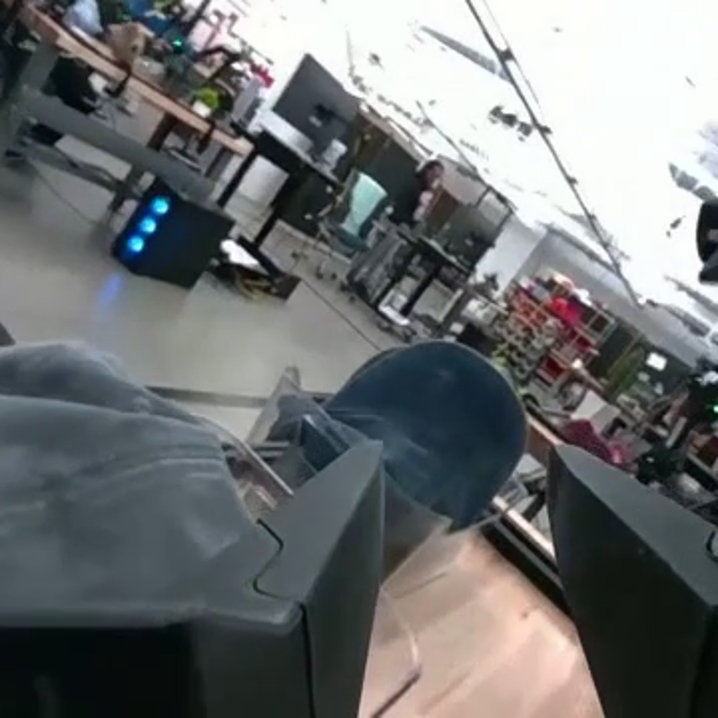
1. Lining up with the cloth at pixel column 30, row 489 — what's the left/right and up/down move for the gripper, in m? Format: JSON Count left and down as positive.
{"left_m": 0.116, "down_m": 0.036}
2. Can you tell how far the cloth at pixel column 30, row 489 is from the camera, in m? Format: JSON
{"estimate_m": 0.174}
